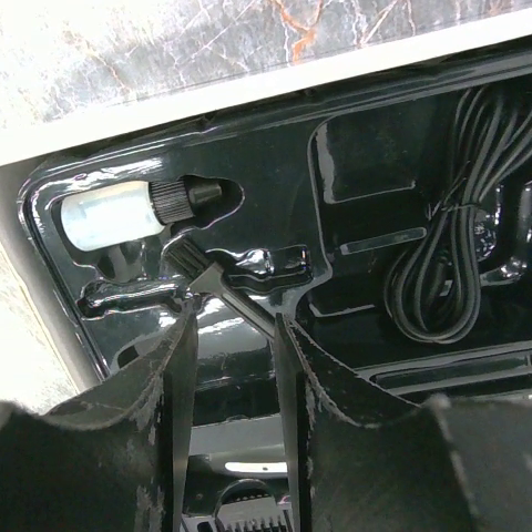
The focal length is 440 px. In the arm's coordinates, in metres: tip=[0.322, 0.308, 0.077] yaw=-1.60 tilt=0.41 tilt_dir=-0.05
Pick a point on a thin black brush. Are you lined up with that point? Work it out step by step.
Thin black brush: pixel (222, 289)
Spot straight below the gripper: (236, 312)
Gap right in the picture ≈ -0.005 m
Gap up in the picture ≈ 0.010 m
Picture right, in the arm's axes = (cos(yaw), sin(yaw)) = (cos(-1.60), sin(-1.60)) = (-0.029, -1.000)
Picture up, in the arm's axes = (-sin(yaw), cos(yaw)) = (1.000, -0.029)
Move = gap right * picture right + gap up * picture up = -0.005 * (-0.029, -1.000) + 0.010 * (1.000, -0.029) = (0.010, 0.005) m
Goal = tip + move = (0.322, 0.308) + (0.010, 0.005) = (0.332, 0.313) m
Distance to move = sqrt(0.010^2 + 0.005^2) = 0.011 m
Lined up (within 0.02 m)? 0.011 < 0.02, so yes
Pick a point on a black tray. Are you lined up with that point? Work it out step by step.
Black tray: pixel (378, 165)
Spot straight below the gripper: (236, 312)
Gap right in the picture ≈ 0.059 m
Gap up in the picture ≈ 0.043 m
Picture right, in the arm's axes = (cos(yaw), sin(yaw)) = (cos(-1.60), sin(-1.60)) = (-0.029, -1.000)
Picture up, in the arm's axes = (-sin(yaw), cos(yaw)) = (1.000, -0.029)
Move = gap right * picture right + gap up * picture up = 0.059 * (-0.029, -1.000) + 0.043 * (1.000, -0.029) = (0.041, -0.060) m
Goal = tip + move = (0.322, 0.308) + (0.041, -0.060) = (0.363, 0.248) m
Distance to move = sqrt(0.041^2 + (-0.060)^2) = 0.073 m
Lined up (within 0.02 m)? 0.073 >= 0.02, so no
